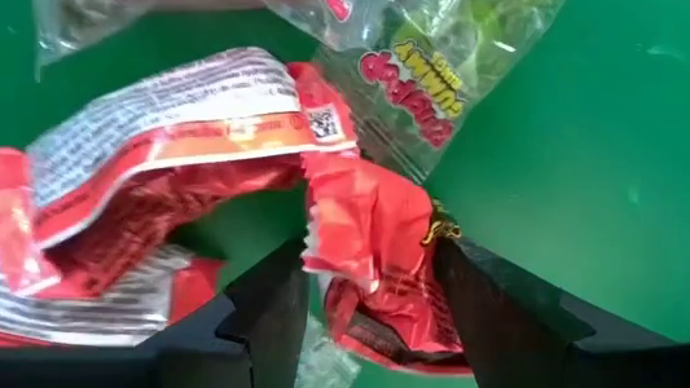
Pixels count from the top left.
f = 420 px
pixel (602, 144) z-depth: 4 inches.
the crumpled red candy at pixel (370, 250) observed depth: 3 inches.
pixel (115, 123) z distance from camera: 3 inches.
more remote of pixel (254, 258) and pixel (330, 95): Pixel (254, 258).
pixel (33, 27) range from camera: 3 inches.
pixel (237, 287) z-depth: 3 inches.
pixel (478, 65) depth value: 4 inches.
